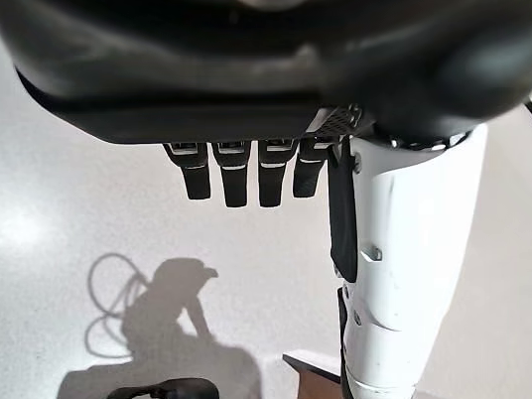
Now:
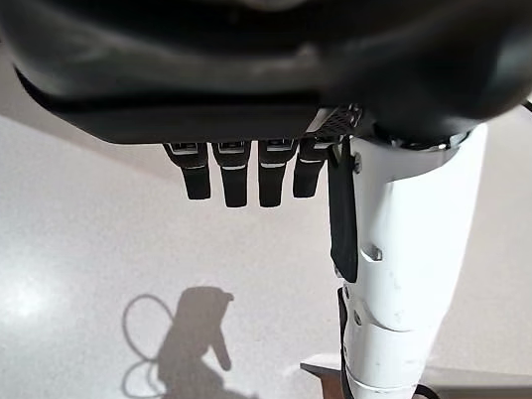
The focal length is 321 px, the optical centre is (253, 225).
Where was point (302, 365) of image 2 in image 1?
[284, 356]
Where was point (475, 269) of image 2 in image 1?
[475, 303]
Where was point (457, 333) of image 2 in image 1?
[442, 362]
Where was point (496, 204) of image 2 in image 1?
[511, 245]
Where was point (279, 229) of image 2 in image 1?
[291, 217]
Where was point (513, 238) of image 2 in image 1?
[519, 282]
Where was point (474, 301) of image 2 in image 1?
[467, 334]
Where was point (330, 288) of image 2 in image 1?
[329, 287]
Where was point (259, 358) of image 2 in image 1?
[243, 340]
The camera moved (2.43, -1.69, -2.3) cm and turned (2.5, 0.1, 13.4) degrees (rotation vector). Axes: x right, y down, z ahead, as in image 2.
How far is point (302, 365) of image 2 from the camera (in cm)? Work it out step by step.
In image 1: (284, 356)
Lens distortion: small
With the camera's turn undone = (284, 356) rotated by (-2.5, -0.1, -13.4) degrees = (316, 362)
Parallax in x = 316 − 302 = 14 px
Pixels from centre = 316 − 253 = 63 px
Depth = (focal length × move right − pixels from centre × move ahead) / parallax = (321 × 2.43 − 63 × (-2.3)) / 14 = (780.03 − (-144.9)) / 14 = 924.93 / 14 = 66.1 cm
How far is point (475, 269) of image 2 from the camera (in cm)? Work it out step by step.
In image 1: (475, 303)
Lens distortion: small
With the camera's turn undone = (475, 303) rotated by (-2.5, -0.1, -13.4) degrees = (490, 264)
Parallax in x = 490 − 475 = 15 px
Pixels from centre = 490 − 253 = 237 px
Depth = (focal length × move right − pixels from centre × move ahead) / parallax = (321 × 2.43 − 237 × (-2.3)) / 15 = (780.03 − (-545.1)) / 15 = 1325.13 / 15 = 88.3 cm
